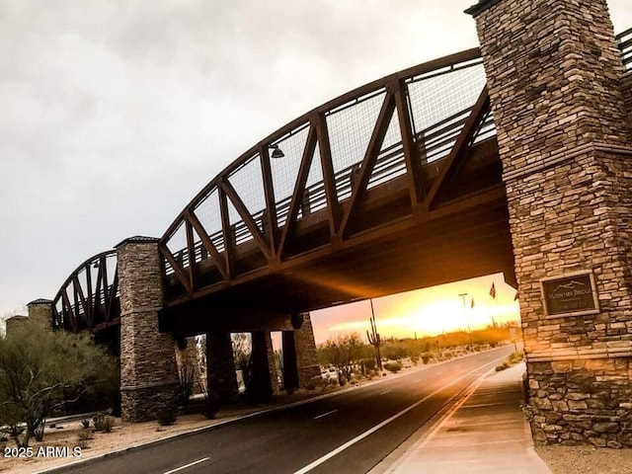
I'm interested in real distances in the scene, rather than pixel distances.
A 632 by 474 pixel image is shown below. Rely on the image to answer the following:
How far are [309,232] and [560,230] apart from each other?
9.82 metres

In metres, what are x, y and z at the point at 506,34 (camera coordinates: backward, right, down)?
(-12.02, 4.52, -4.83)

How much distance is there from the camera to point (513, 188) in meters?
11.5

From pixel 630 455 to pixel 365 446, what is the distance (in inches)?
260

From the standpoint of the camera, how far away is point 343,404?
25.6 m

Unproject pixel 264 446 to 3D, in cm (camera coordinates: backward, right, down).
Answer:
(-1535, -158, 638)

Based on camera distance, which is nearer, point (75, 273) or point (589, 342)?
point (589, 342)

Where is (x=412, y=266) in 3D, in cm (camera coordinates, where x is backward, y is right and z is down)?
(-2261, 431, 130)

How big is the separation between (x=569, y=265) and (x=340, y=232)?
298 inches

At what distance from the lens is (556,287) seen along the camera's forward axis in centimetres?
1066

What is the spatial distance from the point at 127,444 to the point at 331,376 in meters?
38.4

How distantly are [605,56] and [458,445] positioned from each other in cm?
949

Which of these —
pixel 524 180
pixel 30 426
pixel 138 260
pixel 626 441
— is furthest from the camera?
pixel 138 260

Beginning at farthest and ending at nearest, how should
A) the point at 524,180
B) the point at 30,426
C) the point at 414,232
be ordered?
the point at 30,426
the point at 414,232
the point at 524,180

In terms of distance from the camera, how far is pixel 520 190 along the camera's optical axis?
37.5 feet

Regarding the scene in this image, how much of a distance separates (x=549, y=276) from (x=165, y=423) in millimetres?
20334

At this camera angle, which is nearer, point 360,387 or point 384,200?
point 384,200

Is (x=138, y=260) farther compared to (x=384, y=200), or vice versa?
(x=138, y=260)

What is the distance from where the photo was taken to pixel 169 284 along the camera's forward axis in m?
29.8

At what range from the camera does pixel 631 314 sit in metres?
9.59

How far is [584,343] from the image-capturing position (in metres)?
10.2

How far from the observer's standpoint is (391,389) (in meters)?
32.1

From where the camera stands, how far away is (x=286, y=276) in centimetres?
2225
